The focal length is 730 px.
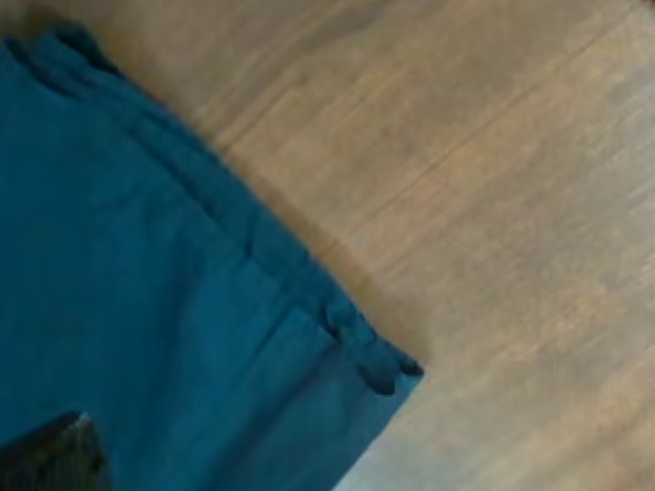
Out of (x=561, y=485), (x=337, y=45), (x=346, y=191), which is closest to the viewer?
(x=337, y=45)

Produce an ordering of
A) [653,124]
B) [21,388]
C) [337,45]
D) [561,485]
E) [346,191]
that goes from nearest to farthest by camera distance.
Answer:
[653,124], [337,45], [346,191], [561,485], [21,388]

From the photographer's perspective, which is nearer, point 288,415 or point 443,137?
point 443,137

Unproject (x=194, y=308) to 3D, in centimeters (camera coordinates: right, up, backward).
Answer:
(-7.1, -3.4, -42.3)

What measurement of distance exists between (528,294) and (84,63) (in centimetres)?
25.6

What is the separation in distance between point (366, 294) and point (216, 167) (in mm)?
103

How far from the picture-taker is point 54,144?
0.408 m

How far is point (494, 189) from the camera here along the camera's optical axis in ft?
1.169

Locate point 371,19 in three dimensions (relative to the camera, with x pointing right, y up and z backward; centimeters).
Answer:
(2.1, 10.9, -34.3)

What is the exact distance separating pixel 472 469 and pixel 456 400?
46mm

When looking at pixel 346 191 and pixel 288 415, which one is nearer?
pixel 346 191

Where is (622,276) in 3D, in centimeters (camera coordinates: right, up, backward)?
(15.0, -1.7, -35.5)

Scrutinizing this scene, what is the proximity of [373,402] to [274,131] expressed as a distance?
0.159 m

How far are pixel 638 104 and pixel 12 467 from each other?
0.313 m

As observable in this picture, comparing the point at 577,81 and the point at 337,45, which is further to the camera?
the point at 337,45

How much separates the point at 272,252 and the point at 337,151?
0.067 meters

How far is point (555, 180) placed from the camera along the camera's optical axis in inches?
13.66

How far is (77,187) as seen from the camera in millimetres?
414

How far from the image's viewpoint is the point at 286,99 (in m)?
0.368

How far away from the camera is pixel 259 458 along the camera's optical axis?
17.61 inches

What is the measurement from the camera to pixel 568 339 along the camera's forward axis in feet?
1.229

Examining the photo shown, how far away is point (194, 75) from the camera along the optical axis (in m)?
0.376

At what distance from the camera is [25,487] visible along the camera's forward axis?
8.4 centimetres
